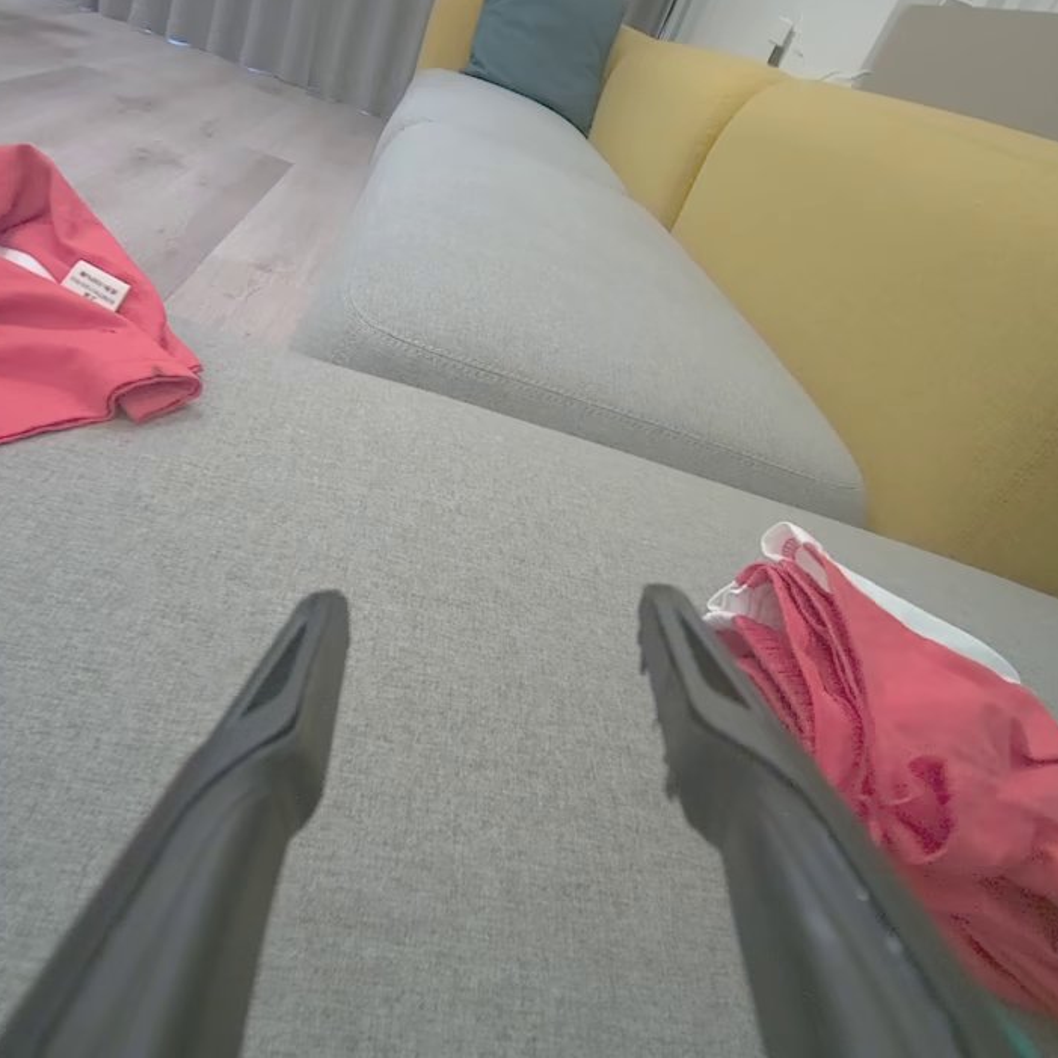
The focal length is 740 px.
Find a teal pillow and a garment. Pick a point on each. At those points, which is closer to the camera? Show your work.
Teal pillow: pixel (553, 18), depth: about 234.3 cm
Garment: pixel (934, 743), depth: about 24.3 cm
Compare the depths: 24.3 < 234.3
Closer: garment
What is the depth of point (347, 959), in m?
0.18
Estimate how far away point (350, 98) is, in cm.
330.0
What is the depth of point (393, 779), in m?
0.22
